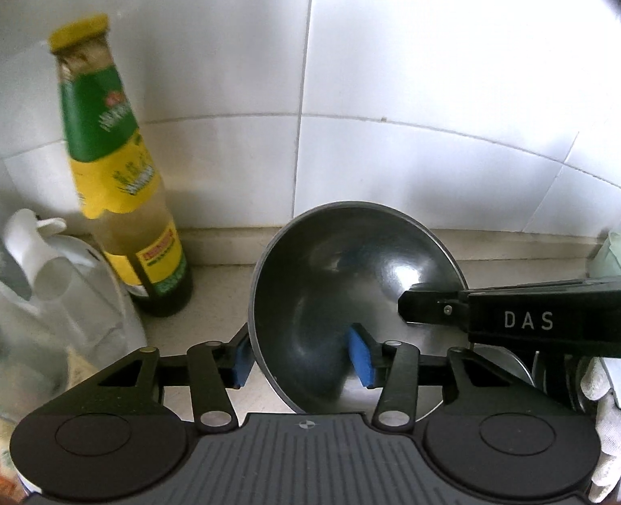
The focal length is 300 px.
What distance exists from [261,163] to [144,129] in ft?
0.35

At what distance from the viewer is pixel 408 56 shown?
186 mm

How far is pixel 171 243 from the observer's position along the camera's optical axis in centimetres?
22.9

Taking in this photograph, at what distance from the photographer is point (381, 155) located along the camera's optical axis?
25.7cm

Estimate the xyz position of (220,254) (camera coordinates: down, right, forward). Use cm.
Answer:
(0.2, -9.7, 31.3)

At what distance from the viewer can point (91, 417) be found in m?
0.05

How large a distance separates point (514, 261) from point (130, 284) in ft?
1.59

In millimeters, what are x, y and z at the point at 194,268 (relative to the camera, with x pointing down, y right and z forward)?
(17, -128, 316)

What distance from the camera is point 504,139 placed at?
24.3cm

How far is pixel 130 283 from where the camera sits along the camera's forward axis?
22.3 centimetres

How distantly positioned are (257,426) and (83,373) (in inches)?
5.79

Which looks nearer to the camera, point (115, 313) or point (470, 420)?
point (470, 420)

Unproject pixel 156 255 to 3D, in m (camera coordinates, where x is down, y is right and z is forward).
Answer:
(0.002, -0.122, 0.216)

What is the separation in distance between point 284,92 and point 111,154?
13.2 cm

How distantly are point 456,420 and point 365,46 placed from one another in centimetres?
22.7

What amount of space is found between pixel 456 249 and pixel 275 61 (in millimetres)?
297

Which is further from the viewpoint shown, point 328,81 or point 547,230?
point 547,230

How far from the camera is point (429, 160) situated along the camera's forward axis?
26.3cm

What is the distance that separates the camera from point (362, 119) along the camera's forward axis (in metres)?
0.23

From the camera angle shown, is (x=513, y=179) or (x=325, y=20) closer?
(x=325, y=20)

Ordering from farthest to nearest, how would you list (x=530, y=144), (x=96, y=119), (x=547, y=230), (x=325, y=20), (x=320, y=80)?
(x=547, y=230)
(x=530, y=144)
(x=320, y=80)
(x=325, y=20)
(x=96, y=119)

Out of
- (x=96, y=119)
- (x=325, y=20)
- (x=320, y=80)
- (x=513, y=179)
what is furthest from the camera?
(x=513, y=179)

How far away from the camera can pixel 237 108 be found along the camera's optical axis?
210 millimetres
